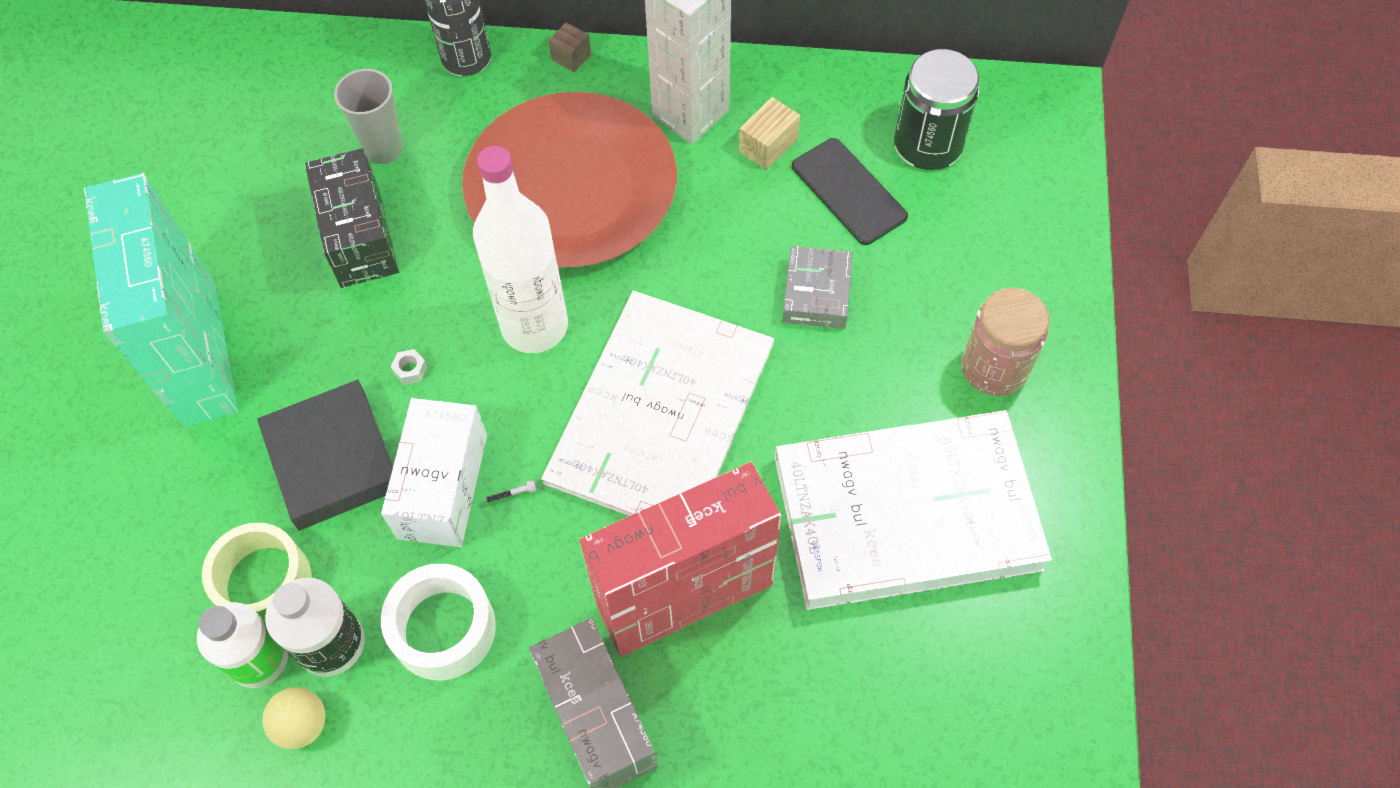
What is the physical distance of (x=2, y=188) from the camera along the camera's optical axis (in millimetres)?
1551

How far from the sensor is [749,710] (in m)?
1.265

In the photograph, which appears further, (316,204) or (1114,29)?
(1114,29)

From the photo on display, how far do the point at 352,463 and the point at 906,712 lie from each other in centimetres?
61.4

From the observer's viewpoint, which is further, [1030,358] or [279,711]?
[1030,358]

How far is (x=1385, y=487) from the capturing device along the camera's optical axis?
2.285 meters

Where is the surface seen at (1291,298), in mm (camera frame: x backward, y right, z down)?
(-2375, 1077, -174)

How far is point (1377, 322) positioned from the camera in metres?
2.419

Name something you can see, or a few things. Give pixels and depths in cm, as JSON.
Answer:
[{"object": "block", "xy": [769, 133], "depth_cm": 152.2}, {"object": "box", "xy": [327, 454], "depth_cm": 135.6}]

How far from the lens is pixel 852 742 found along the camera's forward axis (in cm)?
125.0

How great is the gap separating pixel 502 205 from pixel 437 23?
42.1cm

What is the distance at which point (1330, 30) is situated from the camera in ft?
9.032

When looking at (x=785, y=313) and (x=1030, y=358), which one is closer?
(x=1030, y=358)

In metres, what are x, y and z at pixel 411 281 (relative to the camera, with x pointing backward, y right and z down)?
(-1.488, -0.329, -0.128)

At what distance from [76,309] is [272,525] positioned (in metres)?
0.397

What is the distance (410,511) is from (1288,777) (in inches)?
60.09

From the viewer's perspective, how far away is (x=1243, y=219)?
221.0 cm

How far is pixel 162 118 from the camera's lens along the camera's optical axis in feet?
5.237
